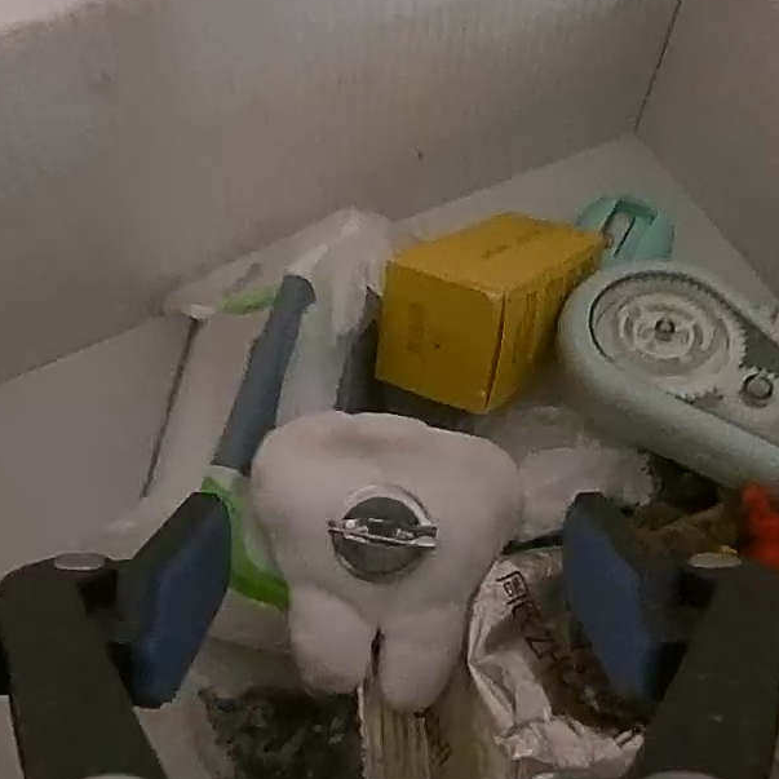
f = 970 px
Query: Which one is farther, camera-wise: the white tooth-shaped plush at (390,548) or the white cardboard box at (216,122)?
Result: The white cardboard box
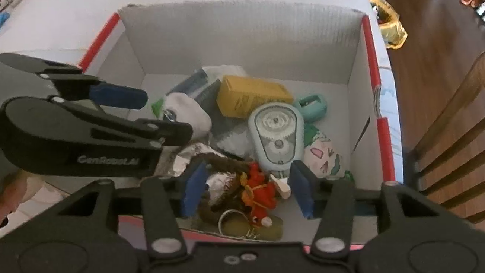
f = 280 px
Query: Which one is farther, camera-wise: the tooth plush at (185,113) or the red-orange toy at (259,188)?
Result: The tooth plush
